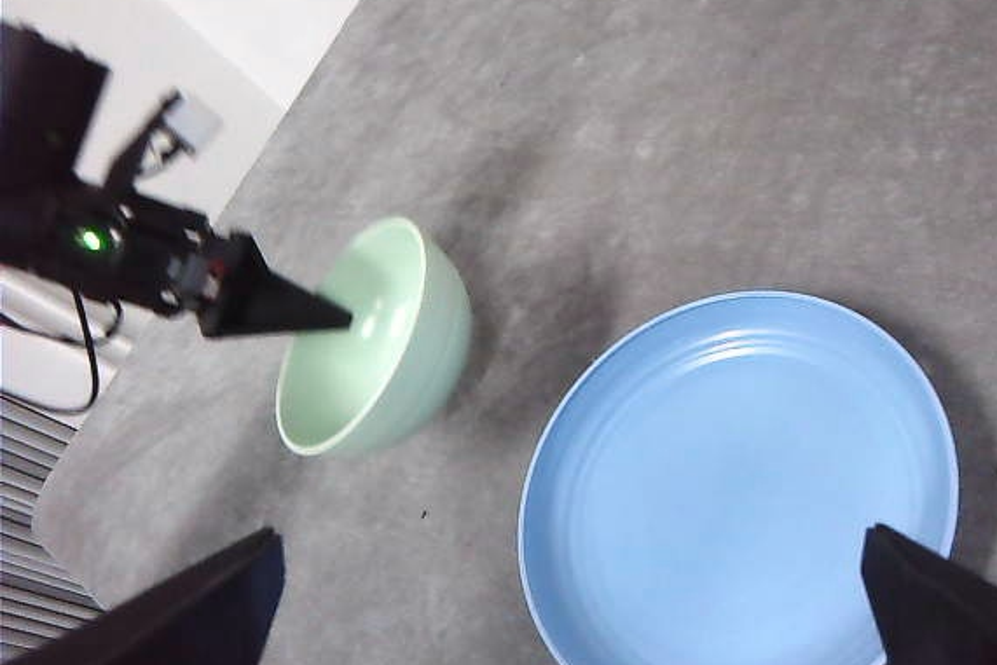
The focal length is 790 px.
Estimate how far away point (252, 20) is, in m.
1.43
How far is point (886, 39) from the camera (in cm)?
44.6
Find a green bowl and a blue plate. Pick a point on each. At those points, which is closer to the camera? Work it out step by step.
Green bowl: at (358, 386), depth: about 48.0 cm
Blue plate: at (716, 468), depth: about 36.5 cm
Compare the depths: 36.5 < 48.0
Answer: blue plate
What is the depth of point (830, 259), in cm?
39.6
